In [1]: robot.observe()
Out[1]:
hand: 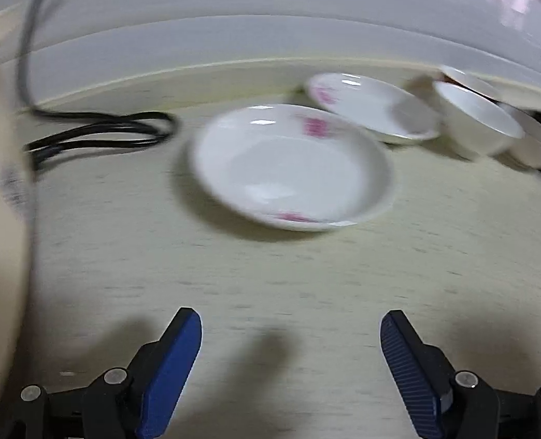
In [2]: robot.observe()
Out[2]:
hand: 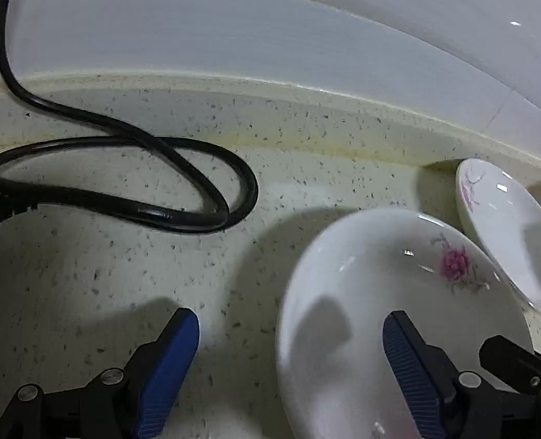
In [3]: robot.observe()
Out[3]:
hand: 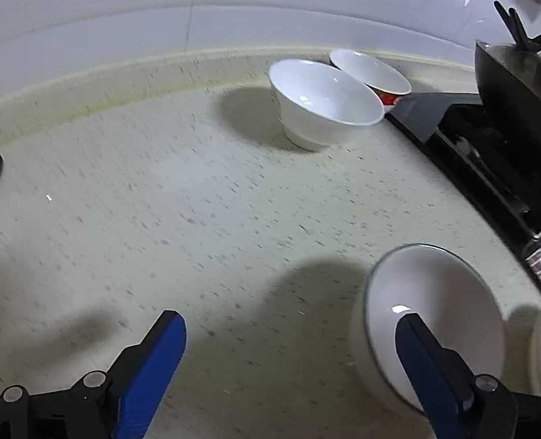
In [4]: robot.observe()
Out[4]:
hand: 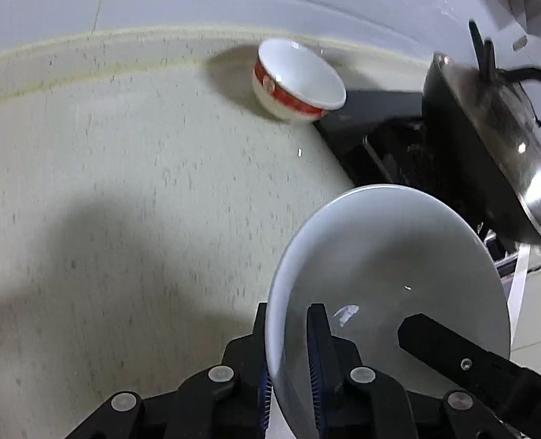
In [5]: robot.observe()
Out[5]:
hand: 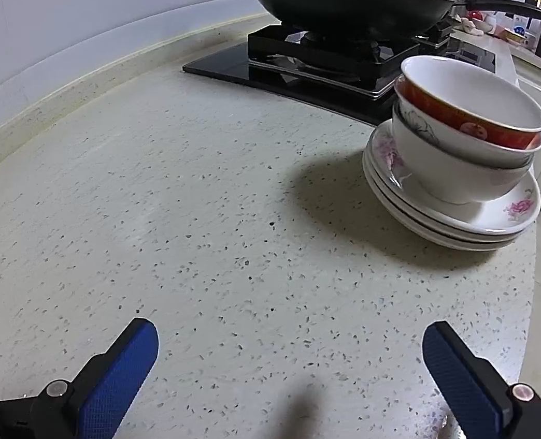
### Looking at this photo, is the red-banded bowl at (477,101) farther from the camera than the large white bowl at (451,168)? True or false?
True.

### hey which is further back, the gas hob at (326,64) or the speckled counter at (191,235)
The gas hob.

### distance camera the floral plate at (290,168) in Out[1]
9.9 in.

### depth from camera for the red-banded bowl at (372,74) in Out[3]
15.3 in.

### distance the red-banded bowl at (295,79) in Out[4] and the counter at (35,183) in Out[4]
11.2 in.

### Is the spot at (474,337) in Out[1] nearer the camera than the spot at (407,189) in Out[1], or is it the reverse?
The spot at (474,337) in Out[1].

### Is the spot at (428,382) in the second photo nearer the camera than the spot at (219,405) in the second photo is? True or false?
True.

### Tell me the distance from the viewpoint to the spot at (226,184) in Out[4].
10.6 in.

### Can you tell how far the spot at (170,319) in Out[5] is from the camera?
7.1 in.

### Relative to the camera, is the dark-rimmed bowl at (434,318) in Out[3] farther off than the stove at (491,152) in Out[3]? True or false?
False.

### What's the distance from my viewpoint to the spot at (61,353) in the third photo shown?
6.0 in.

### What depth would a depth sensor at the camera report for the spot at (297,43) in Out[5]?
15.3 in.

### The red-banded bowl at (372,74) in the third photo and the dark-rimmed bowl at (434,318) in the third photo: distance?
13.1 in.

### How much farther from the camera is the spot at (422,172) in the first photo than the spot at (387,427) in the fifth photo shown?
5.6 in.

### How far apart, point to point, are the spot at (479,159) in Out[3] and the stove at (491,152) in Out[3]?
0.9 in.

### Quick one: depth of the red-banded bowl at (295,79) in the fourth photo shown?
13.5 in.

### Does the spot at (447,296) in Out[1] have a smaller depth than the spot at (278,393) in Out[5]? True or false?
False.

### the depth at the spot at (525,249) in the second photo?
8.7 in.

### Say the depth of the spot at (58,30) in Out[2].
4.7 in.

